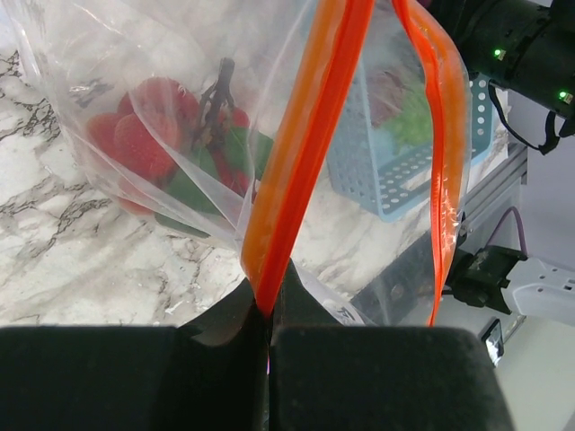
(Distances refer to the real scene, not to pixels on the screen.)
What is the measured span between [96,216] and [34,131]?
75 mm

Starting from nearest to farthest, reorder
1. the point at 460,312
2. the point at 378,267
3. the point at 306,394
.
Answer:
the point at 306,394
the point at 378,267
the point at 460,312

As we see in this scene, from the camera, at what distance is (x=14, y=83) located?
0.23 metres

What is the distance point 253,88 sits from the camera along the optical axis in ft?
1.07

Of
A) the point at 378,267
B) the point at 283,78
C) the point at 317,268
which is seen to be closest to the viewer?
the point at 283,78

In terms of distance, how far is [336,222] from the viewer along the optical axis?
44.6cm

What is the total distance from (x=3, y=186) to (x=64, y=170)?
0.127 ft

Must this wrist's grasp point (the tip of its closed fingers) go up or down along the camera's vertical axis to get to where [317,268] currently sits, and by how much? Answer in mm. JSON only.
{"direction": "down", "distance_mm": 44}

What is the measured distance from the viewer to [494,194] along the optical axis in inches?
26.18

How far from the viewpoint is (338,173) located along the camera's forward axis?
1.290 ft

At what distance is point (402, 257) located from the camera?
0.55 meters

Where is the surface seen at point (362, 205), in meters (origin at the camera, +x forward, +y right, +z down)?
(0.378, 0.077, -0.016)

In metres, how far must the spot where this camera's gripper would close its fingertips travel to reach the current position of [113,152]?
0.19

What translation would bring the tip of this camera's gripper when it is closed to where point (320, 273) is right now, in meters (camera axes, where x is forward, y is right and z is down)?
(0.308, 0.045, 0.050)

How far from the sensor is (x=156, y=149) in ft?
0.91

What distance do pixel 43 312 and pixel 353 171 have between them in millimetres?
304

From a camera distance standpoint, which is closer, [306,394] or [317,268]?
[306,394]

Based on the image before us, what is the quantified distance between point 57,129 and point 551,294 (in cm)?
53.7

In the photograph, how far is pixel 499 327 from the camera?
0.88 m

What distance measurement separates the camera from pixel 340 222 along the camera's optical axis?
0.45 m

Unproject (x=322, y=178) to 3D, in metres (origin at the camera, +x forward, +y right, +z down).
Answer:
(0.410, 0.036, -0.049)

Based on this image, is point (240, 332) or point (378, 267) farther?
point (378, 267)

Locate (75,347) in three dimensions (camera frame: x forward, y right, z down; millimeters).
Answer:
(32, -20, 12)

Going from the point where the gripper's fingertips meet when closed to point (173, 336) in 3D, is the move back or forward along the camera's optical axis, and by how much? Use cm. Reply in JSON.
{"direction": "back", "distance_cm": 11.6}

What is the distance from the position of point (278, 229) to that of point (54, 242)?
25.9 centimetres

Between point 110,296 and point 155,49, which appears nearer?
point 155,49
